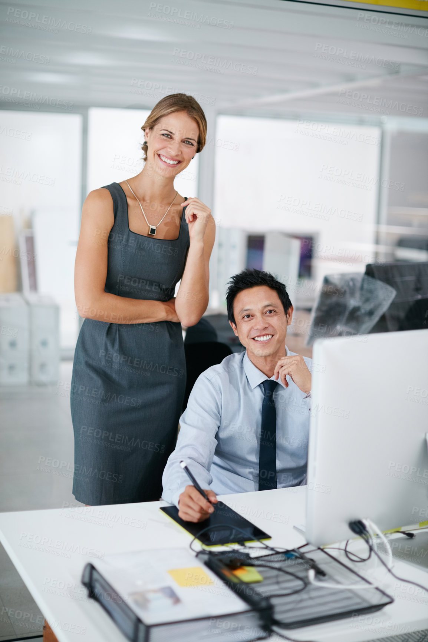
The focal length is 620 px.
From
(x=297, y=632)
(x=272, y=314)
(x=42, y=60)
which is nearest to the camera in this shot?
(x=297, y=632)

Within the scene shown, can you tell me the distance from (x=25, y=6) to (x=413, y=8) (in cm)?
196

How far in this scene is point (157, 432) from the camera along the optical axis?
2266 millimetres

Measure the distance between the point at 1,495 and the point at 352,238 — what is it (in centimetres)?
227

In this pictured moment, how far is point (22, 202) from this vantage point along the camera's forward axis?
2.67 meters

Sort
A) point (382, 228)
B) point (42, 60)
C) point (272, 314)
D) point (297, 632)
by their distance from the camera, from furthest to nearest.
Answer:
1. point (382, 228)
2. point (42, 60)
3. point (272, 314)
4. point (297, 632)

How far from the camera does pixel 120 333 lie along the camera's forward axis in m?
2.18

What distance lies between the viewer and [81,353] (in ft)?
7.22

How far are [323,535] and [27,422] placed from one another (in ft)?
6.53

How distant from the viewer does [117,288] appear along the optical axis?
7.11 feet

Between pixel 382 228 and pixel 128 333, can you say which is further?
pixel 382 228

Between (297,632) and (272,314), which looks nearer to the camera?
(297,632)

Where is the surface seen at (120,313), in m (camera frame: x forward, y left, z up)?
(2.11, 0.32, 0.03)

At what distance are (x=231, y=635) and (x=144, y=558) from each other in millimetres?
237

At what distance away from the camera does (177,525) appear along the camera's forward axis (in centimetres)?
139

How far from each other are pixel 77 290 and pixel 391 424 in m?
1.25

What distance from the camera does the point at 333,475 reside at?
1.13 metres

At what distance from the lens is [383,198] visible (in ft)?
11.7

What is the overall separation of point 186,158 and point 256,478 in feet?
3.62

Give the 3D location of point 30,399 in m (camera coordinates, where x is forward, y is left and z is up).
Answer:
(2.83, 0.83, -0.36)

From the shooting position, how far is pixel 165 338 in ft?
7.35

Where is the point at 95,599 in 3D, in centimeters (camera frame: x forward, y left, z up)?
(109, 21, -49)

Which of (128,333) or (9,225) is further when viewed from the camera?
(9,225)
